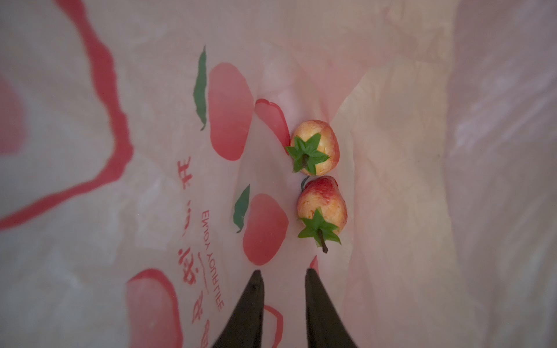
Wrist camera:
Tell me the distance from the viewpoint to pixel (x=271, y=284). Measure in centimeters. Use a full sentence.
Pixel (x=271, y=284) sits 18.5 centimeters from the camera.
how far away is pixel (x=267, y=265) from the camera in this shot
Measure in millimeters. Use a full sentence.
Pixel (x=267, y=265) lies at roughly 183 millimeters from the camera.
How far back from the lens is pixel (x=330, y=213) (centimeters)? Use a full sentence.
The distance between the lens and pixel (x=330, y=213) is 19.6 centimeters.
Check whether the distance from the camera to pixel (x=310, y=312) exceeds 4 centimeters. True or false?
true
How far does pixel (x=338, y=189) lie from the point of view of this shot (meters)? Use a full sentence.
Pixel (x=338, y=189) has a depth from the camera of 0.233 meters.
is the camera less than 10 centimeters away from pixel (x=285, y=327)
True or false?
false
